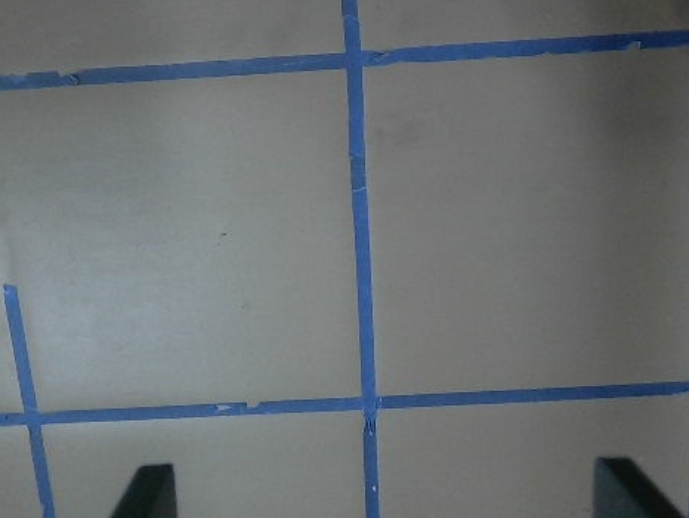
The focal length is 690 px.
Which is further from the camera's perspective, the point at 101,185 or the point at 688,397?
the point at 688,397

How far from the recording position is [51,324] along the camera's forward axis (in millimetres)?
480

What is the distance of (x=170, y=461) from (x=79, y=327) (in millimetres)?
119

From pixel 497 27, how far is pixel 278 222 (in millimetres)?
187

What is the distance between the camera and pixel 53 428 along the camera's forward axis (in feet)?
1.647

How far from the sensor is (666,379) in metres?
0.492

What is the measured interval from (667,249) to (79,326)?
1.333ft

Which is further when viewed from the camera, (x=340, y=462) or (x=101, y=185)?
(x=340, y=462)

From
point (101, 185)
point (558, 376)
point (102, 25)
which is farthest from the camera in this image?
point (558, 376)

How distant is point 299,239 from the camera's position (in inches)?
18.23

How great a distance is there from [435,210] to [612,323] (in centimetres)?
14.8

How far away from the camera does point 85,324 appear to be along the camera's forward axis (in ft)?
1.574

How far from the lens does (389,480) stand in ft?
1.685

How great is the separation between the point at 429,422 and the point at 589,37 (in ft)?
0.923

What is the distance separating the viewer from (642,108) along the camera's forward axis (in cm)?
44.0

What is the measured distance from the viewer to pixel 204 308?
47.7 cm

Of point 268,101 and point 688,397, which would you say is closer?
point 268,101

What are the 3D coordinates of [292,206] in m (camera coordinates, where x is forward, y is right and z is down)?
(0.457, -0.035, -0.035)

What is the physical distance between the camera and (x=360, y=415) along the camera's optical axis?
499 mm

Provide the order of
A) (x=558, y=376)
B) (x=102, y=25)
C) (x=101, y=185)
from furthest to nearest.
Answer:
(x=558, y=376) > (x=101, y=185) > (x=102, y=25)

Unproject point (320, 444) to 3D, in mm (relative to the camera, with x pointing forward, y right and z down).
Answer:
(506, -18, 135)

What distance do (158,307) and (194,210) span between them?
74 millimetres

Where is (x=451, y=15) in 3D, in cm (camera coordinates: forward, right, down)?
(42.4, 6.7, -15.1)
